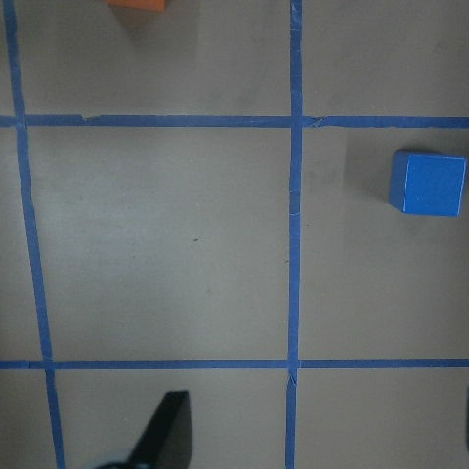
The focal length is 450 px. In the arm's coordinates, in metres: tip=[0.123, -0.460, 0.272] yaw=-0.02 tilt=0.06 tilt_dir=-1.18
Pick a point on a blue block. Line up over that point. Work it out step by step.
Blue block: pixel (428, 180)
Where the gripper would land: (298, 247)
Error right in the picture ~ 0.107 m
Error up in the picture ~ 0.063 m
Picture right, in the arm's axes = (cos(yaw), sin(yaw)) = (cos(-0.02), sin(-0.02)) = (1.000, -0.020)
Picture up, in the arm's axes = (-sin(yaw), cos(yaw)) = (0.020, 1.000)
Move = error right * picture right + error up * picture up = 0.107 * (1.000, -0.020) + 0.063 * (0.020, 1.000) = (0.108, 0.061) m
New position = tip + move = (0.123, -0.460) + (0.108, 0.061) = (0.231, -0.399) m
Distance to move = sqrt(0.108**2 + 0.061**2) = 0.124 m
Already lined up (within 0.02 m)? 0.124 >= 0.02, so no
